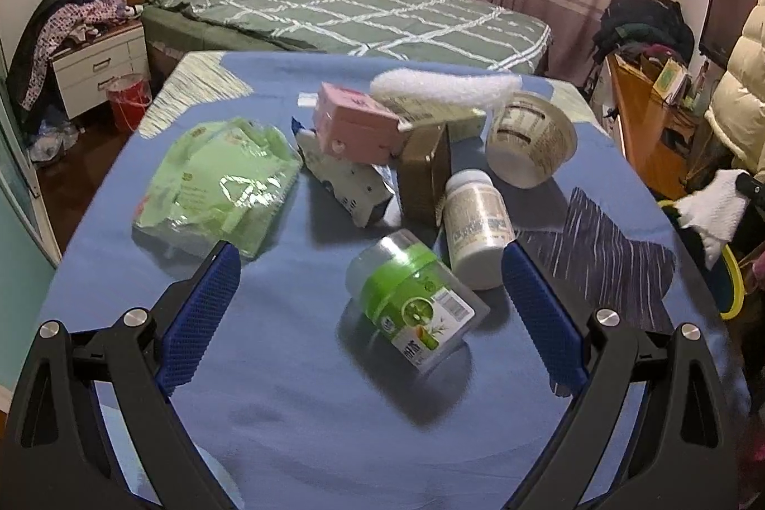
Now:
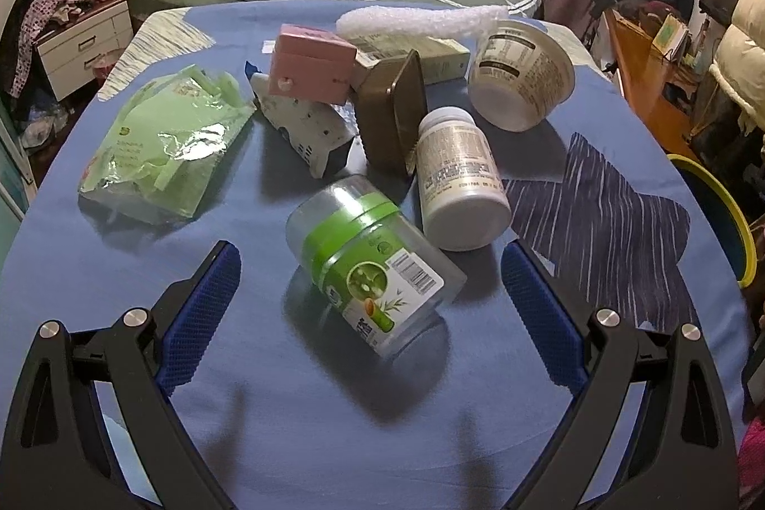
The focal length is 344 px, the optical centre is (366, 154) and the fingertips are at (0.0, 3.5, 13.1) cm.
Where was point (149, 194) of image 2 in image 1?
[215, 235]
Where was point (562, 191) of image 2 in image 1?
[562, 239]
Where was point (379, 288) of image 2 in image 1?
[427, 317]
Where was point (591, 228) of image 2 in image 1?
[586, 270]
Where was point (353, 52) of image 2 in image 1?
[396, 123]
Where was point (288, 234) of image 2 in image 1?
[349, 276]
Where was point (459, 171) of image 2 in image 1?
[482, 226]
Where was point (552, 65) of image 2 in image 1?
[558, 132]
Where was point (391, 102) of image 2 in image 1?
[429, 170]
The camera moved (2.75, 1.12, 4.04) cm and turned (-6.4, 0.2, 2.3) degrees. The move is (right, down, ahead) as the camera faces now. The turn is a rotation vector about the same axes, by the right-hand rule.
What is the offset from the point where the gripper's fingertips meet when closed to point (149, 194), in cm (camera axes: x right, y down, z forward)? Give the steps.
Match in image 1: (215, 235)
Lens distortion: too large to triangulate
Depth by eye ≈ 16.8 cm
Right of the camera ≈ -12.4 cm
Down from the camera ≈ 2.3 cm
From the fingertips = (right, down, depth) - fingertips = (-12.4, 2.3, 16.8) - (0.0, 3.5, 13.1) = (-12.4, -1.2, 3.7) cm
Between the fingers? no
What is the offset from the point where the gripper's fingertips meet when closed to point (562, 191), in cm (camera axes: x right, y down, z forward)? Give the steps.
Match in image 1: (562, 239)
Lens distortion: too large to triangulate
Depth by eye ≈ 22.4 cm
Right of the camera ≈ 14.5 cm
Down from the camera ≈ 2.8 cm
From the fingertips = (right, down, depth) - fingertips = (14.5, 2.8, 22.4) - (0.0, 3.5, 13.1) = (14.5, -0.7, 9.3) cm
Between the fingers? no
